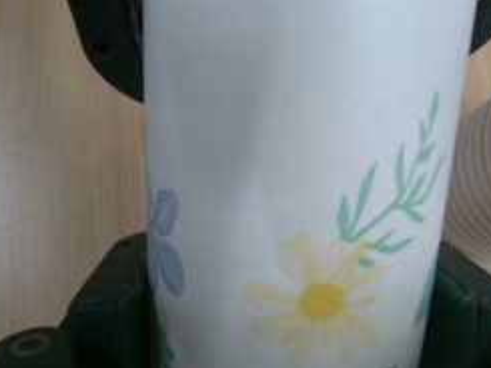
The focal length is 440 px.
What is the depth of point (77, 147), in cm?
19.6
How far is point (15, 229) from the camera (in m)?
0.185
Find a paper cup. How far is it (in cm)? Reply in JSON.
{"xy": [305, 87], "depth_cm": 4.9}
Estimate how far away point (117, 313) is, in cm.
6.5
